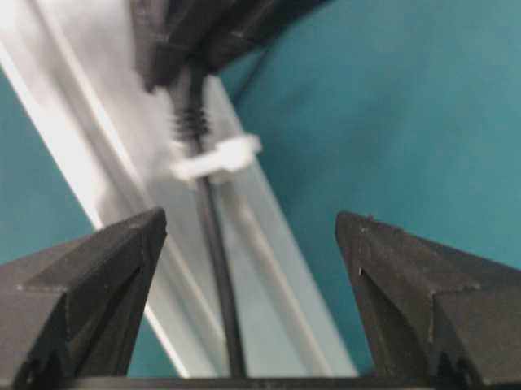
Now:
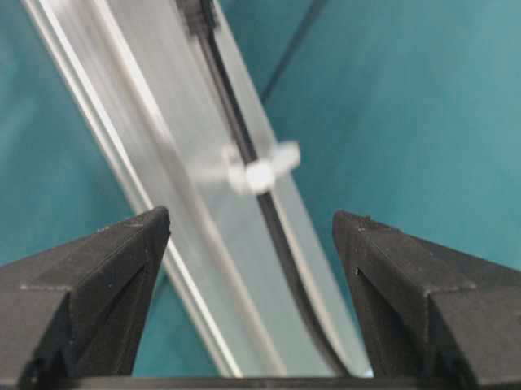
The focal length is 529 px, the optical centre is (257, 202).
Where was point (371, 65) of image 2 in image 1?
[381, 31]
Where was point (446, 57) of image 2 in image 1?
[483, 18]
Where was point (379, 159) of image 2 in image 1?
[393, 142]
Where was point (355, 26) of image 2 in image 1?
out of view
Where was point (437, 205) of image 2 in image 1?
[472, 197]
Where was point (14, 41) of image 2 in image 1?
out of view
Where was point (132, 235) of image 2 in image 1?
on the gripper
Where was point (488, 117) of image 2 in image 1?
out of view
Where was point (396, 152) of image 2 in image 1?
[415, 133]
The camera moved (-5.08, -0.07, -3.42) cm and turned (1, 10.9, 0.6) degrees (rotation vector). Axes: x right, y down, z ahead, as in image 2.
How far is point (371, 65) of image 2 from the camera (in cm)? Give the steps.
Same point in image 1: (381, 31)
Lens distortion: small
Corrected for the turn = (381, 31) rotated by (-1, -10.9, -0.6) degrees = (276, 45)
Disparity in x = 276 - 371 = -95 px
Pixels from centre = 276 - 257 = 19 px
Depth = (focal length * move right - pixels from centre * move ahead) / disparity = (529 * (-5.08) - 19 * (-3.42)) / (-95) = (-2687.32 - (-64.98)) / (-95) = -2622.34 / (-95) = 27.6 cm
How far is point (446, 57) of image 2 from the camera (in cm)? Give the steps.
Same point in image 1: (483, 18)
Lens distortion: small
Corrected for the turn = (483, 18) rotated by (-1, -10.9, -0.6) degrees = (369, 37)
Disparity in x = 369 - 446 = -77 px
Pixels from centre = 369 - 257 = 112 px
Depth = (focal length * move right - pixels from centre * move ahead) / disparity = (529 * (-5.08) - 112 * (-3.42)) / (-77) = (-2687.32 - (-383.04)) / (-77) = -2304.28 / (-77) = 29.9 cm
